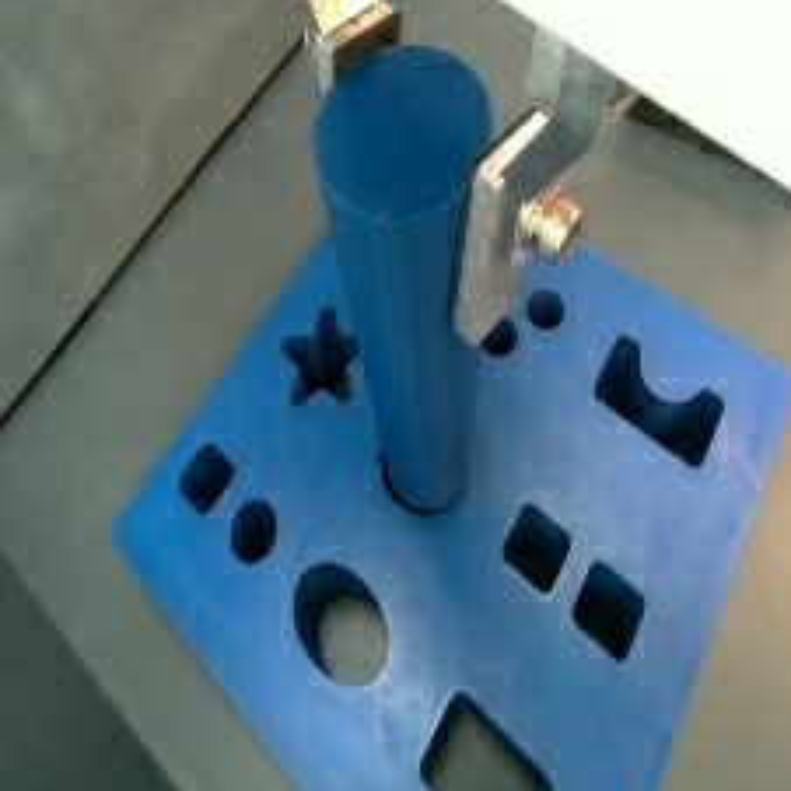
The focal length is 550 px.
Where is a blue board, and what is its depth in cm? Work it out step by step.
Pixel: (635, 544)
Edge pixels: (182, 429), (715, 613)
Apparent size = sqrt((715 - 182)^2 + (613 - 429)^2) = 564 px
Actual size: about 24.2 cm
Distance = focal length * actual size / apparent size = 550 * 24.2 / 564 = 23.6 cm
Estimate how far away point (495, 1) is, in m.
0.45
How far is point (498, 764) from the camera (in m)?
0.24
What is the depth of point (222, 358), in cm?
34.7
